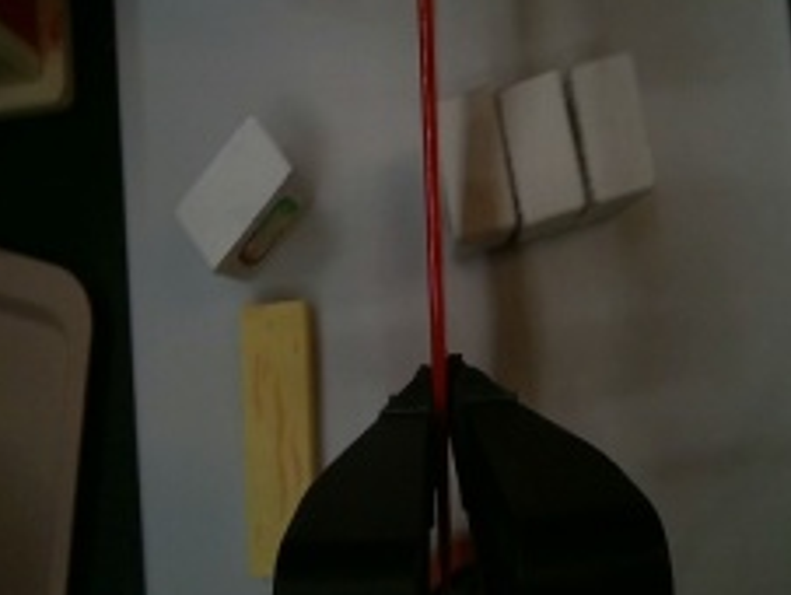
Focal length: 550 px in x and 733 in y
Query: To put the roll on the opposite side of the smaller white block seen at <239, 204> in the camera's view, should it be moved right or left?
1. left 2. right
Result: 1. left
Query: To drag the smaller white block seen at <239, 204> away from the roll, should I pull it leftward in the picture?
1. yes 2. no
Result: 1. yes
